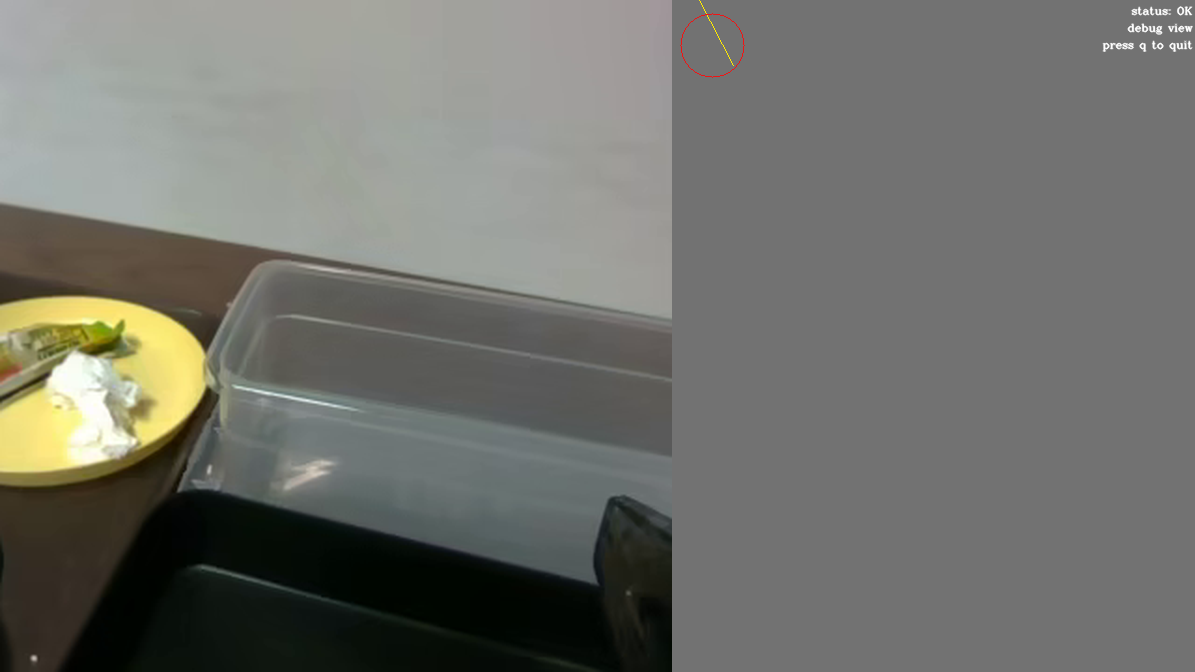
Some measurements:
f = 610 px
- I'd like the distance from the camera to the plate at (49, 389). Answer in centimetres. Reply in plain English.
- In camera coordinates, the plate at (49, 389) has a depth of 35.2 centimetres.
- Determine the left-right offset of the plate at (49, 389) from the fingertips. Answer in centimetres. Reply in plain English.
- For the fingers to line up with the plate at (49, 389), the hand should shift 13.9 centimetres to the left.
